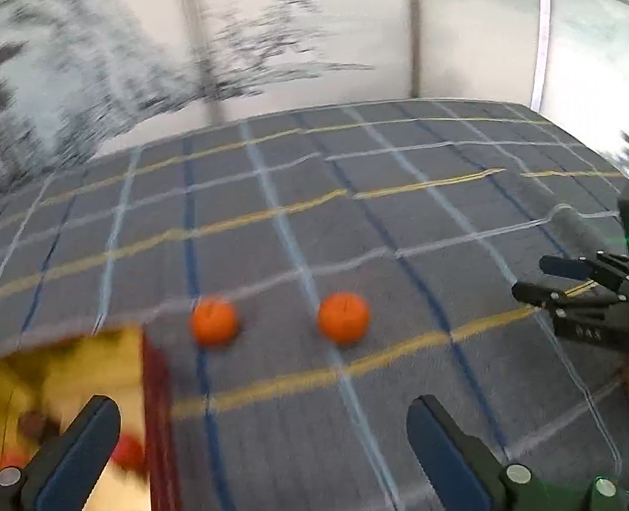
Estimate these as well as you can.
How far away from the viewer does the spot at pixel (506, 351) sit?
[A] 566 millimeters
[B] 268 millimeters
B
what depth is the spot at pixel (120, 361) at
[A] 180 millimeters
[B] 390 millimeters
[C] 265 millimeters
C
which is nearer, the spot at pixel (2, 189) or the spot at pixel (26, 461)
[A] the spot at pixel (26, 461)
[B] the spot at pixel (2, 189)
A
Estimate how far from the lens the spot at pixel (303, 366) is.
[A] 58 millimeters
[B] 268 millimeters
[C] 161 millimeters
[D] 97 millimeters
B
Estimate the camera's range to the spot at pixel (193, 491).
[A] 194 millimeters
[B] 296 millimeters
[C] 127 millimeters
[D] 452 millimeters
A
